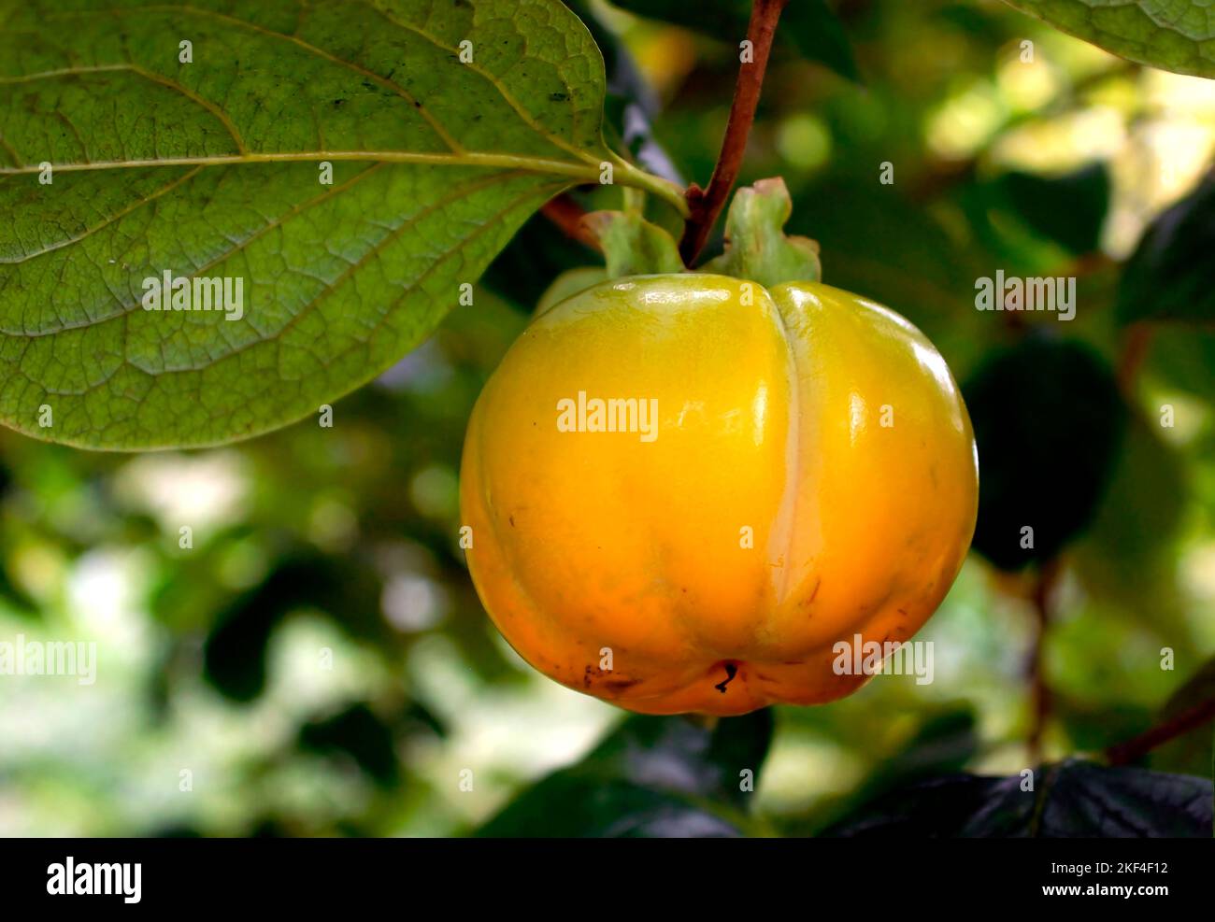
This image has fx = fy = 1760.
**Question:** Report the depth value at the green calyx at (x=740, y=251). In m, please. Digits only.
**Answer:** 0.254

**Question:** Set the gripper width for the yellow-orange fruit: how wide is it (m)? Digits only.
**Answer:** 0.067

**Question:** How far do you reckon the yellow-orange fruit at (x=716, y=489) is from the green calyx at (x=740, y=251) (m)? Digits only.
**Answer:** 0.045

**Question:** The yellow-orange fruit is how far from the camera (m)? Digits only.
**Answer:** 0.224

